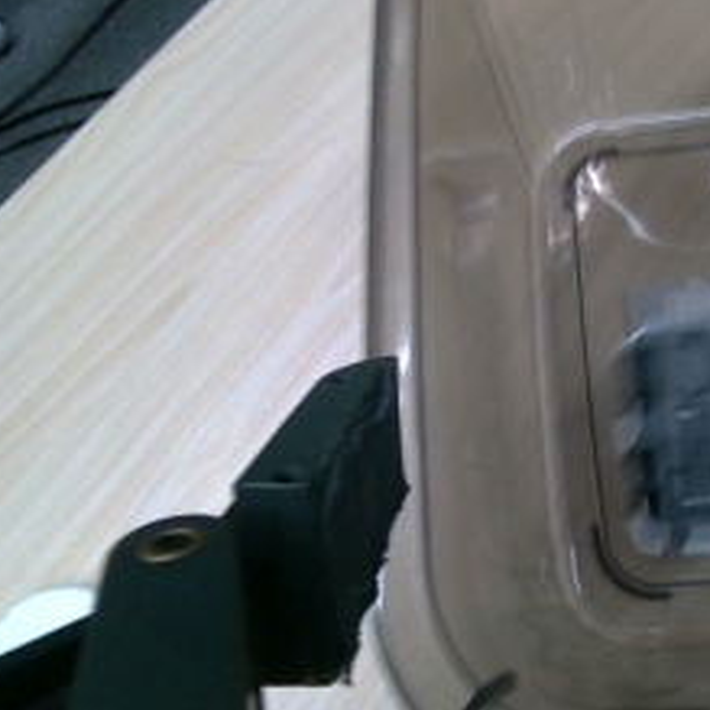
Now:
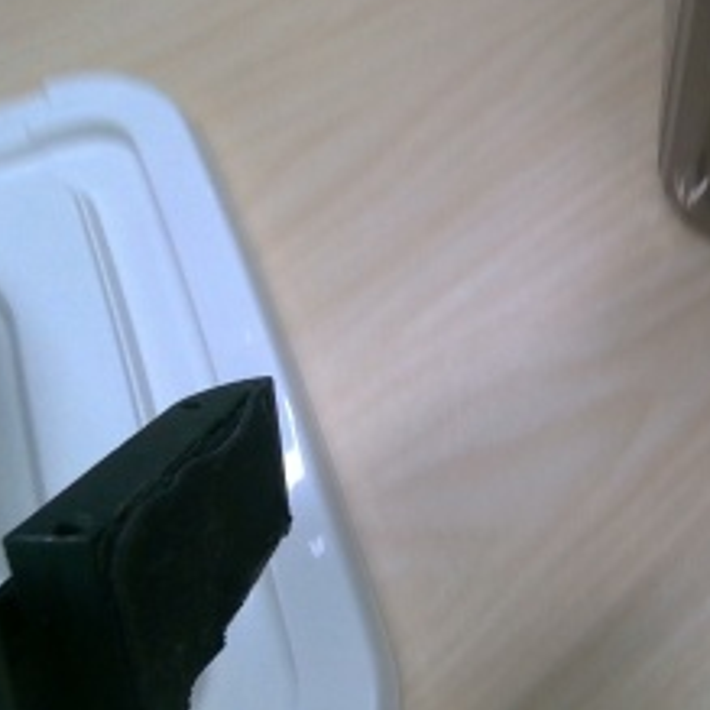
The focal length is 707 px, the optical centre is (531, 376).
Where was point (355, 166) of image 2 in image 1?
hidden
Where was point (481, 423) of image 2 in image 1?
out of view
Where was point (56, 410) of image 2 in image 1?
out of view
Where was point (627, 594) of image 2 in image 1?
out of view
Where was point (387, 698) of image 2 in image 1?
out of view
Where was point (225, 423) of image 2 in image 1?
on the gripper
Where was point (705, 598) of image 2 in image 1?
out of view
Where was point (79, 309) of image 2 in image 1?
out of view
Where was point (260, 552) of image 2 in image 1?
on the gripper
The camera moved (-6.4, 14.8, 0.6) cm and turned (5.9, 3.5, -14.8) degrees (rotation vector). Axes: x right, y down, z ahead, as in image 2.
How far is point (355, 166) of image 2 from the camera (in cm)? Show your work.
In image 1: hidden, so can't triangulate
Depth: about 22.4 cm
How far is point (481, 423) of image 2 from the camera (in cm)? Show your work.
In image 1: out of view, so can't triangulate
Depth: about 18.5 cm
